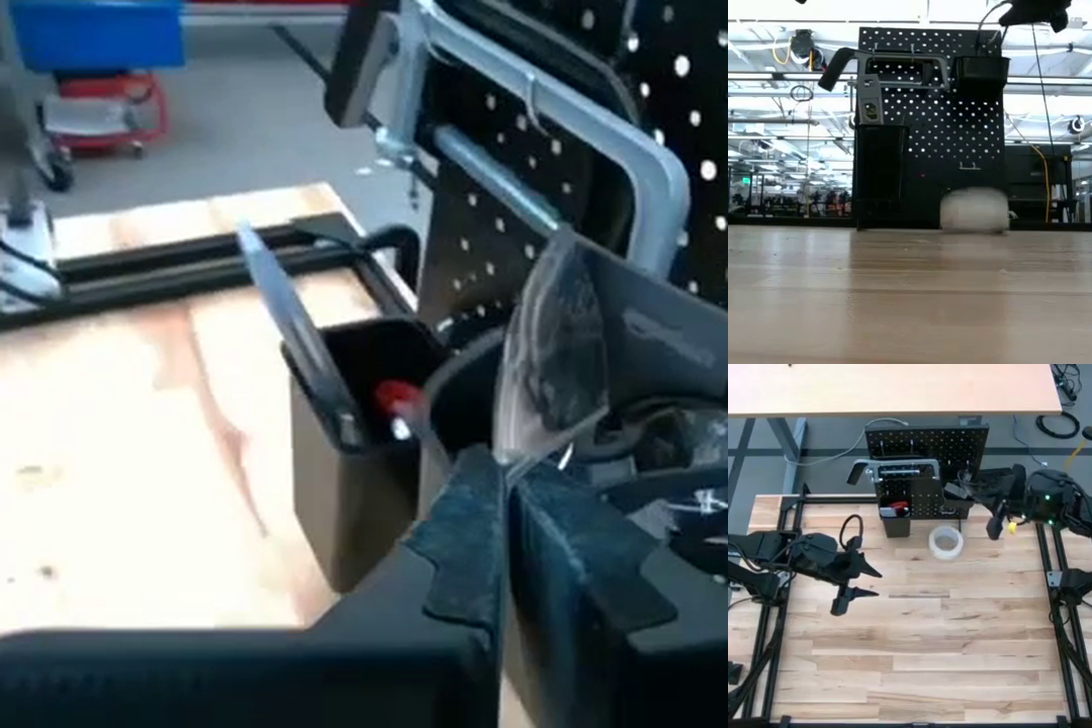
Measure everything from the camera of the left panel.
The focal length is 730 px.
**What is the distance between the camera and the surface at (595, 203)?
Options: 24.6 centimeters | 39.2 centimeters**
24.6 centimeters

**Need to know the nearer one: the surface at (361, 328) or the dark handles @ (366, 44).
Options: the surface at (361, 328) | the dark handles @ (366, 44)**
the dark handles @ (366, 44)

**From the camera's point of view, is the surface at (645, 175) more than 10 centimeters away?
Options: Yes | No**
Yes

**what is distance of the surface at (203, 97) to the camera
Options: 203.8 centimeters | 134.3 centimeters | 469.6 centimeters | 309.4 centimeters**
309.4 centimeters

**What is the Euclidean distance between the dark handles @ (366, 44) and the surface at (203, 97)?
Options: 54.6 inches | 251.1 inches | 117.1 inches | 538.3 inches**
117.1 inches

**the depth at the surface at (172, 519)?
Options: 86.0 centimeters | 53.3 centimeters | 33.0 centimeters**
53.3 centimeters

